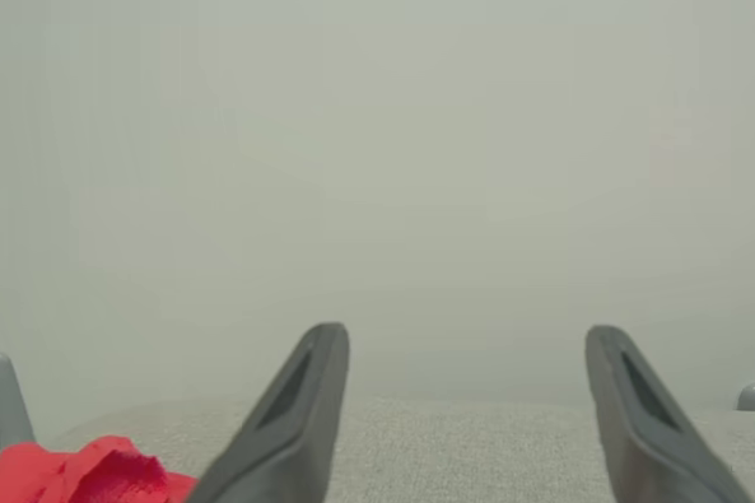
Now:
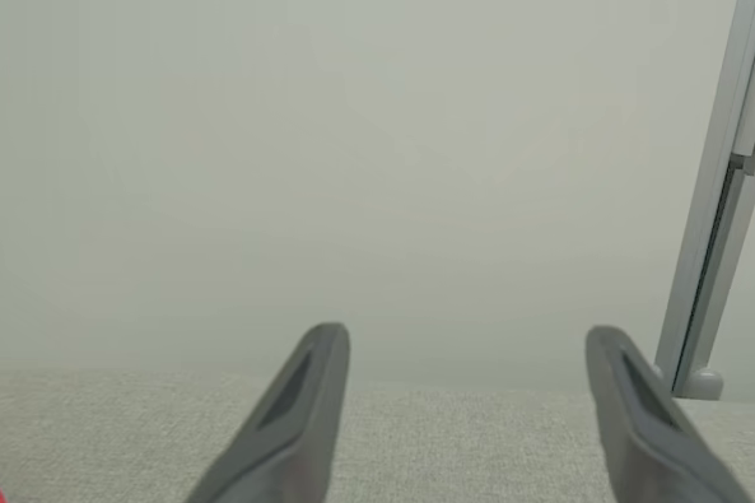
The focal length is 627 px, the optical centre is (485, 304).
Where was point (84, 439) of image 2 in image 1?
hidden
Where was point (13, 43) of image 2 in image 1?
[170, 113]
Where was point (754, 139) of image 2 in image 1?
out of view
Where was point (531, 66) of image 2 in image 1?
[633, 101]
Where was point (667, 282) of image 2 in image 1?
out of view
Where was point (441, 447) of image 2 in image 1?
[585, 460]
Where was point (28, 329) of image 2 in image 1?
[179, 363]
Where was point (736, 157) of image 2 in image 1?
out of view
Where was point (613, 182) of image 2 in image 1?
[716, 205]
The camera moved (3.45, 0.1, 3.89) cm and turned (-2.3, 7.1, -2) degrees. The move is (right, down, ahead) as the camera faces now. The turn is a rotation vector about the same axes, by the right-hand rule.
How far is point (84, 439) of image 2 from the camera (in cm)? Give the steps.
In image 1: hidden, so can't triangulate
Estimated depth: about 32.9 cm
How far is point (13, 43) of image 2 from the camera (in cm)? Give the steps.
In image 1: (170, 113)
Lens distortion: too large to triangulate
Estimated depth: about 56.8 cm
